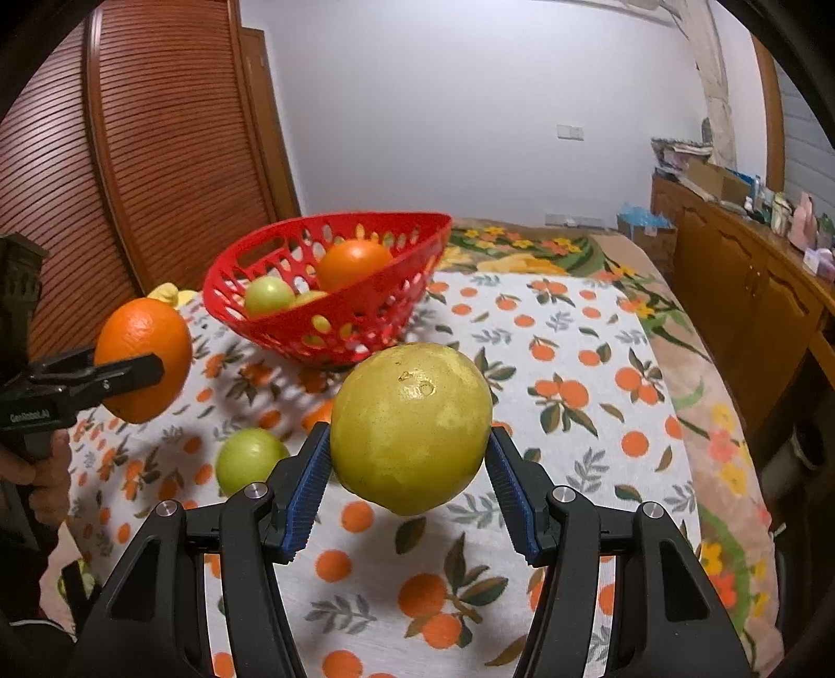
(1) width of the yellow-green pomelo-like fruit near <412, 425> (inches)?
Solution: 2.1 in
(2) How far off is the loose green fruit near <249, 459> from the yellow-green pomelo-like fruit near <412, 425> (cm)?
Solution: 12.0 cm
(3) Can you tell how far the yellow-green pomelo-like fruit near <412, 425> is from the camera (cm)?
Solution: 9.0 cm
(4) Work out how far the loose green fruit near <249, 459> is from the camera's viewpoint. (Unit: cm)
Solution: 15.7 cm
